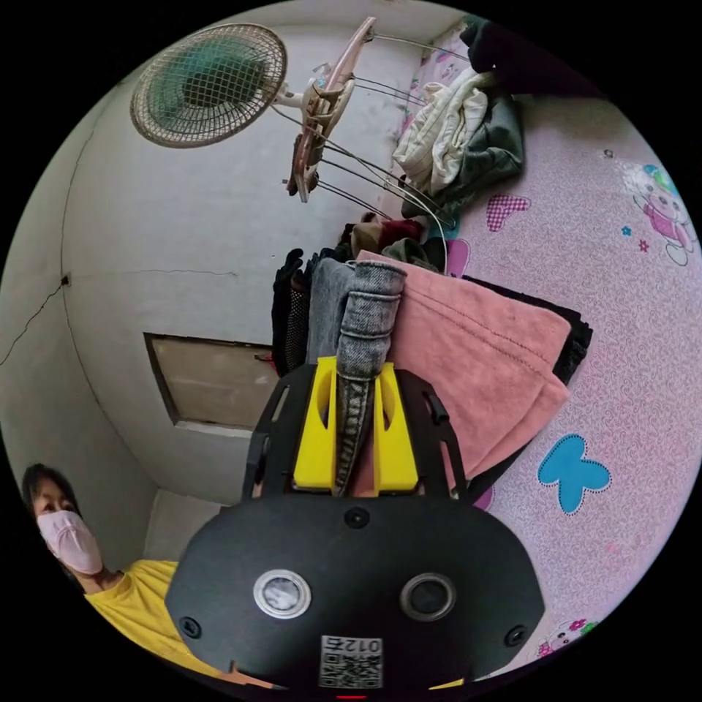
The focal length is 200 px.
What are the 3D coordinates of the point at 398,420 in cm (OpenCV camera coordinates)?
(1.9, 2.5, 7.8)

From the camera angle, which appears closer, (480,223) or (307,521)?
(307,521)

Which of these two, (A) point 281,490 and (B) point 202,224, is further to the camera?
(B) point 202,224

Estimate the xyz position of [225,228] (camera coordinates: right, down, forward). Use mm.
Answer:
(-635, -655, 804)

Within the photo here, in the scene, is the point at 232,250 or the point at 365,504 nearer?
the point at 365,504

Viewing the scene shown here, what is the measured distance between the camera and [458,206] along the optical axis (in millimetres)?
410

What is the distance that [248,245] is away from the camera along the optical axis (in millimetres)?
881

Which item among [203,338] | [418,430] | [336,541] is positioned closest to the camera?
[336,541]

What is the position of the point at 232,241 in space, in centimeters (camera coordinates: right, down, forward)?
(-60.3, -59.2, 84.9)

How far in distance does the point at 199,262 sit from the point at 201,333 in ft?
1.486

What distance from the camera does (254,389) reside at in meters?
1.421

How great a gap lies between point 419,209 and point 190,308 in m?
1.298

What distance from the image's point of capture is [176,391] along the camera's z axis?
1386 millimetres

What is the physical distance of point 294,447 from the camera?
6.8 cm

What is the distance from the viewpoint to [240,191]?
2.338ft

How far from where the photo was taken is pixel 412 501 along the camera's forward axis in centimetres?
4.7

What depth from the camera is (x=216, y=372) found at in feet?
4.269

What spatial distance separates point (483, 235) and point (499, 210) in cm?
7.2

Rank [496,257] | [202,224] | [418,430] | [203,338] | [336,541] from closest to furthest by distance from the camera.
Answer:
[336,541] → [418,430] → [496,257] → [202,224] → [203,338]

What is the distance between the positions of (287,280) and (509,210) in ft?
2.182

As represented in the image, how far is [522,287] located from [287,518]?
0.438 meters

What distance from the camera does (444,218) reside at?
1.507 ft

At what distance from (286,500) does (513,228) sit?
1.673ft
